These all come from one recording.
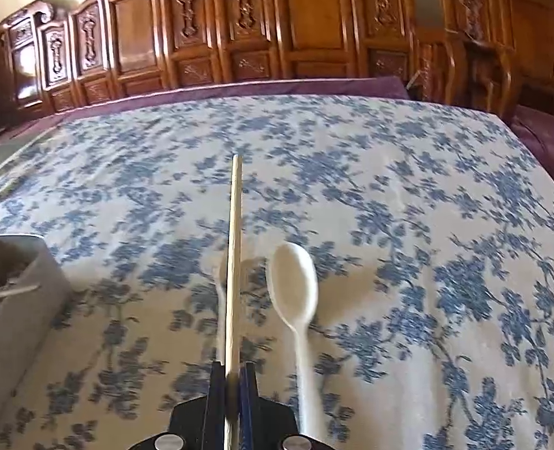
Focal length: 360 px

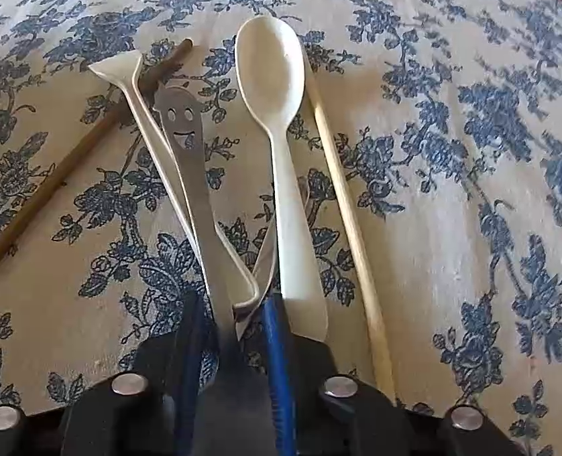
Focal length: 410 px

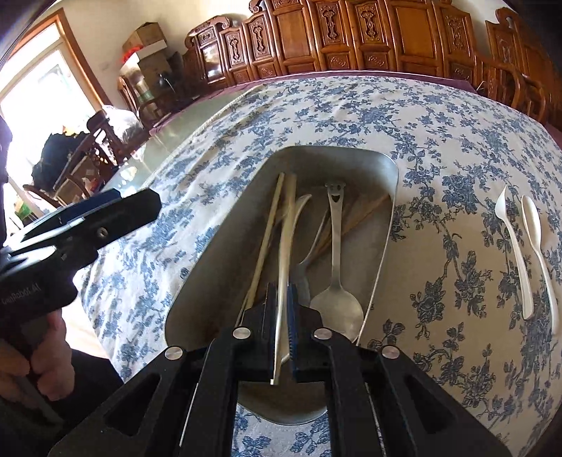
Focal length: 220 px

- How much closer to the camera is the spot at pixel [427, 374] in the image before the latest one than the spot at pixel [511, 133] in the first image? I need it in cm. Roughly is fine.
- 37 cm
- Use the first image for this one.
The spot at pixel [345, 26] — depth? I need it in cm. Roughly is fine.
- 109 cm
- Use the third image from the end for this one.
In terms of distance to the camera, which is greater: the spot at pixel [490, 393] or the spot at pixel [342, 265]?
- The spot at pixel [342, 265]
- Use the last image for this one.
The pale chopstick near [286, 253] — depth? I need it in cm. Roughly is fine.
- 17 cm
